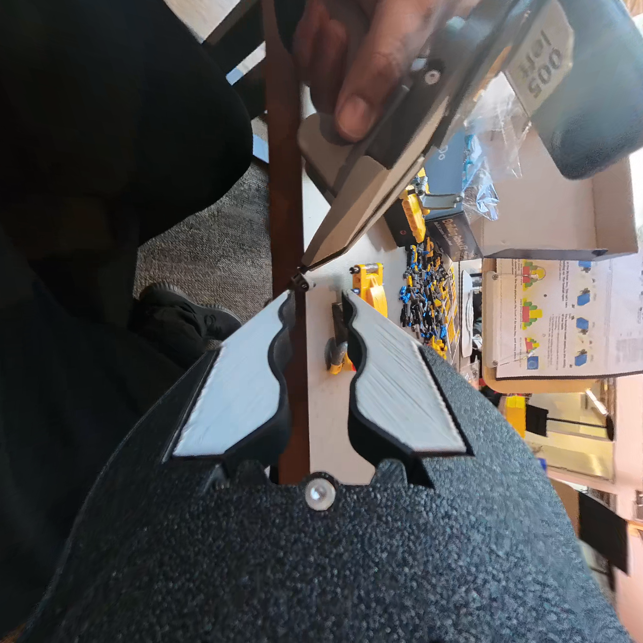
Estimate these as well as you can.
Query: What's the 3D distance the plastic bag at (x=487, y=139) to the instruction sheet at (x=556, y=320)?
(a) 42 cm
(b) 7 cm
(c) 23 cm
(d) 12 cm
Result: a
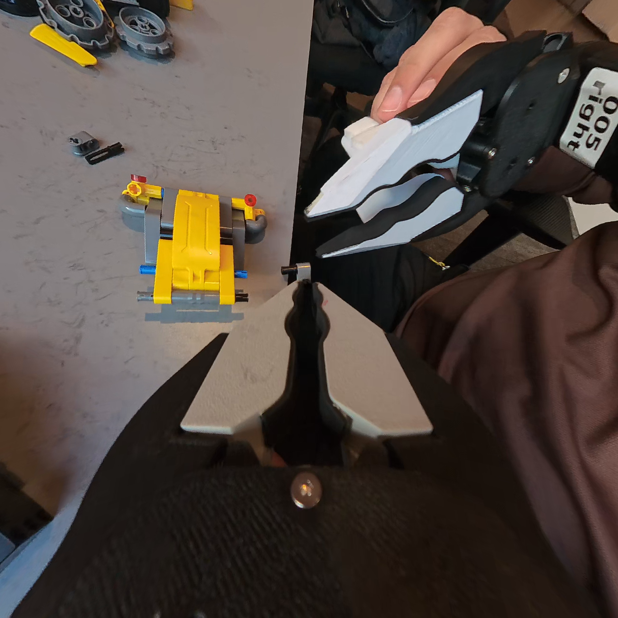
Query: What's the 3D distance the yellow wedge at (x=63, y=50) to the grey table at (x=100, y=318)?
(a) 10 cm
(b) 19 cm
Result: b
